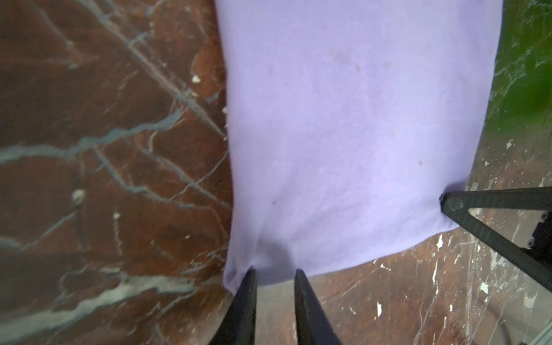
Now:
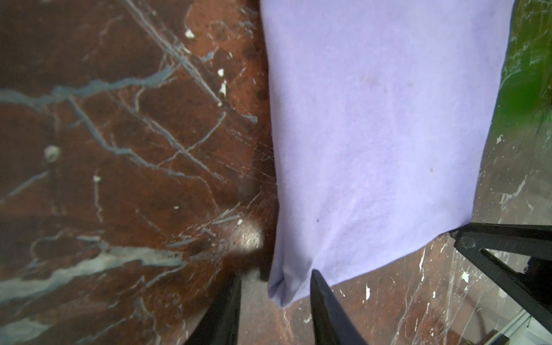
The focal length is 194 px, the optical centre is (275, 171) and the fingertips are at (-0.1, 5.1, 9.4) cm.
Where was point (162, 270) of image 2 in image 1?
[176, 297]
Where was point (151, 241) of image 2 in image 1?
[165, 269]
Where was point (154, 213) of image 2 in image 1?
[168, 243]
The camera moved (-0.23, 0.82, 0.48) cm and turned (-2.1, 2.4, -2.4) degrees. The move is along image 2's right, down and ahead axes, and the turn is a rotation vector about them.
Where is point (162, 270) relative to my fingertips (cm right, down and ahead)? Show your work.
Same point in image 1: (176, 297)
Lens distortion: small, but non-square pixels can throw off triangulation
Depth by eye: about 8.1 cm
Right of the camera: about -4.7 cm
Down from the camera: about 3.9 cm
From the fingertips = (right, down, depth) - fingertips = (-4.7, 3.9, 8.1) - (-0.1, 5.1, 9.4) = (-4.6, -1.2, -1.3) cm
Between the fingers? maybe
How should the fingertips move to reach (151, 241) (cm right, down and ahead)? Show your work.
Same point in image 1: (165, 269)
Lens distortion: small, but non-square pixels can throw off triangulation
Depth by eye: about 7.8 cm
Right of the camera: about -5.0 cm
Down from the camera: about 2.6 cm
From the fingertips = (right, down, depth) - fingertips = (-5.0, 2.6, 7.8) - (-0.1, 5.1, 9.4) = (-4.9, -2.5, -1.6) cm
Between the fingers? no
